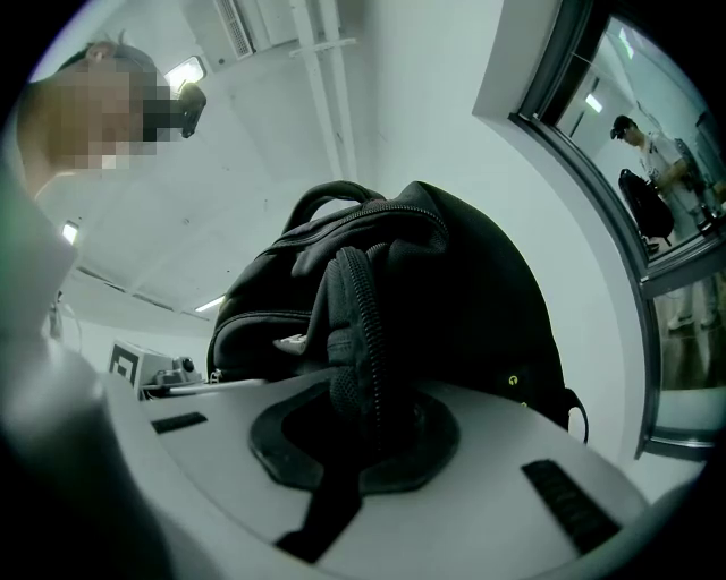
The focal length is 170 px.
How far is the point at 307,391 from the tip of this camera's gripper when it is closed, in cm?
4.0

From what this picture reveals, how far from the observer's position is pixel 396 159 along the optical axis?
4.065ft

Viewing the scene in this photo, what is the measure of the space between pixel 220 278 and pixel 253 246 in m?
1.295

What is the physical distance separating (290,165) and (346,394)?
2523 mm

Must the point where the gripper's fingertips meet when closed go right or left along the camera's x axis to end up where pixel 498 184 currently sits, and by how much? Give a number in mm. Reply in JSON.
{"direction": "right", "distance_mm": 541}

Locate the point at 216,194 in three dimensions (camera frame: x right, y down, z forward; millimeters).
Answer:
(-1924, -1207, 1665)

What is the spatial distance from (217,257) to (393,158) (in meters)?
3.369

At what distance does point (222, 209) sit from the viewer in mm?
1903

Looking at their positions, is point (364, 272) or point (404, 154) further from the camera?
point (404, 154)

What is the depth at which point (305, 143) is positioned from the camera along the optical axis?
1616 millimetres

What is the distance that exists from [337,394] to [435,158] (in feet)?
3.784

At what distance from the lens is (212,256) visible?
2557 mm

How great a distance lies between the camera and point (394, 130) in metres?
1.039

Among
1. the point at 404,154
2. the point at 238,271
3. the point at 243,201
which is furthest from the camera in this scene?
the point at 238,271

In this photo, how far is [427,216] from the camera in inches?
4.10

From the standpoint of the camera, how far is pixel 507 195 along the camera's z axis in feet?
1.630

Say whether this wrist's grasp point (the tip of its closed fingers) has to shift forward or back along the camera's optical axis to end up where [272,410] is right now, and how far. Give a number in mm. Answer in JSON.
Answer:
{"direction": "back", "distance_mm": 50}

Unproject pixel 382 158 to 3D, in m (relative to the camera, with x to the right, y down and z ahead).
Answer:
(0.195, -1.294, 1.483)

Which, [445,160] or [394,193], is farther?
[394,193]

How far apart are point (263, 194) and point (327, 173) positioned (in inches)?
36.72

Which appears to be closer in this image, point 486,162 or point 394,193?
point 486,162

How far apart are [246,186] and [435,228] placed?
2.638 m

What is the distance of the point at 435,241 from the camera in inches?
4.09

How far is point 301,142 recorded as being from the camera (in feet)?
5.187

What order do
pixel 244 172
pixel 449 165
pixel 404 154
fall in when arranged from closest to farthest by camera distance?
1. pixel 449 165
2. pixel 404 154
3. pixel 244 172

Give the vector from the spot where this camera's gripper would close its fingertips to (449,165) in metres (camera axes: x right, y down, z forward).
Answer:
(0.457, -0.682, 0.623)

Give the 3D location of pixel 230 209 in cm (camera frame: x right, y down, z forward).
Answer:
(-189.5, -111.0, 196.9)
